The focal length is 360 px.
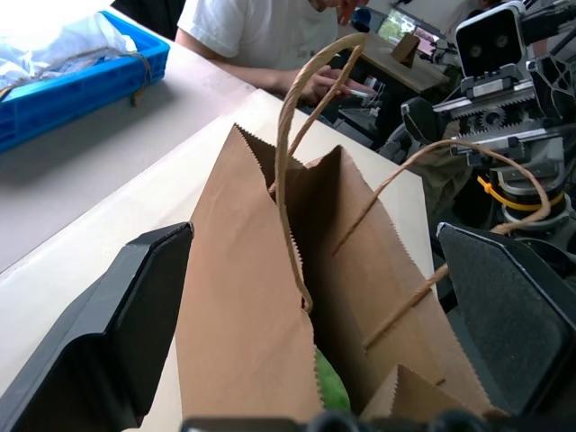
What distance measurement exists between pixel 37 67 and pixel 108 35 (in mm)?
118

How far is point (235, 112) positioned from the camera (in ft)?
1.86

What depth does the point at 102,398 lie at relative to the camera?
0.06 m

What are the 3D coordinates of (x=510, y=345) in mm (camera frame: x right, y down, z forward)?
(47, 27, 73)

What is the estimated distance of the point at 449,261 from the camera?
100mm

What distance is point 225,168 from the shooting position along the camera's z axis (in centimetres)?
22.0

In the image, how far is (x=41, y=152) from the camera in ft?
1.12

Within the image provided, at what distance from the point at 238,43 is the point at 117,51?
0.43 metres

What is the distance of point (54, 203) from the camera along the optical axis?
307 millimetres

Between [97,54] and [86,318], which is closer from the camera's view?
[86,318]

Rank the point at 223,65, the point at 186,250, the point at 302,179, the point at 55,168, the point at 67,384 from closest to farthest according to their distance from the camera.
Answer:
the point at 67,384 < the point at 186,250 < the point at 302,179 < the point at 55,168 < the point at 223,65

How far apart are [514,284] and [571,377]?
18 millimetres

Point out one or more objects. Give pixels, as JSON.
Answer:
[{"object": "green plush toy", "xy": [332, 390]}]

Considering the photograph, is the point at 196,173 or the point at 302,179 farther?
the point at 196,173

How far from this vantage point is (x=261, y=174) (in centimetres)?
17.9

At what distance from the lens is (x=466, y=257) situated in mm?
91

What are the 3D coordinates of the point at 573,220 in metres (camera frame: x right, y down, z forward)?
(0.296, 0.003, 0.361)

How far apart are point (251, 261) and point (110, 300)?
11.0 centimetres
